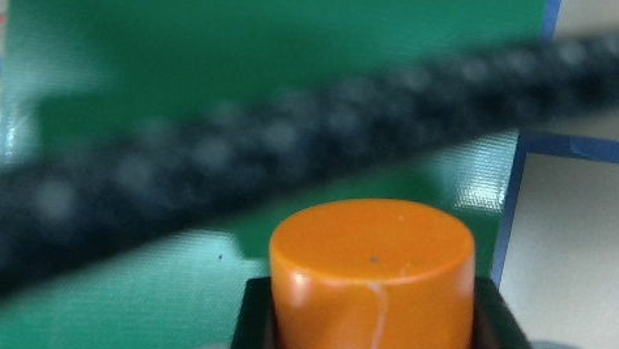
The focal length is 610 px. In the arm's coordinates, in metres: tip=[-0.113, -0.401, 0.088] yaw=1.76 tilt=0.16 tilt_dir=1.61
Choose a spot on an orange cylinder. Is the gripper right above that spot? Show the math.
Orange cylinder: pixel (374, 275)
Spot straight below the gripper: (368, 312)
Offset right in the image ≈ -0.006 m
Offset up in the image ≈ 0.027 m
Image right, in the arm's axes = (cos(yaw), sin(yaw)) = (cos(1.76), sin(1.76)) = (-0.188, 0.982)
Image up, in the arm's axes = (-sin(yaw), cos(yaw)) = (-0.982, -0.188)
Move = offset right · image right + offset up · image up = -0.006 · (-0.188, 0.982) + 0.027 · (-0.982, -0.188) = (-0.025, -0.011) m
New position = tip + move = (-0.113, -0.401) + (-0.025, -0.011) = (-0.138, -0.412) m
Length of the move = √((-0.025)² + (-0.011)²) = 0.027 m
Lined up (within 0.02 m)? 0.027 ≥ 0.02, so no
